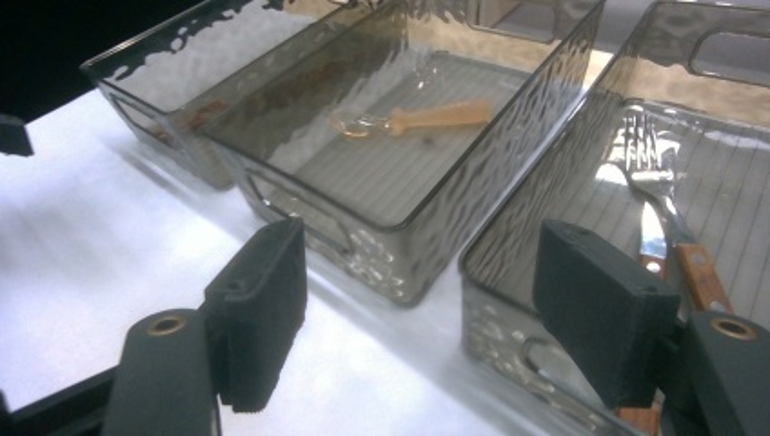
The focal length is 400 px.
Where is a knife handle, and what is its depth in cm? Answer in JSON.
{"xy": [707, 291], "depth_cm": 19.9}
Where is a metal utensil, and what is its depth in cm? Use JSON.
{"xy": [469, 113], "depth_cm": 31.7}
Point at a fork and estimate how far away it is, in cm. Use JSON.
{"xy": [649, 171], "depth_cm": 26.6}
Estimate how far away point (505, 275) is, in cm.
23.1
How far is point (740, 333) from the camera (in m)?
0.062
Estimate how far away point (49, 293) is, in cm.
27.4
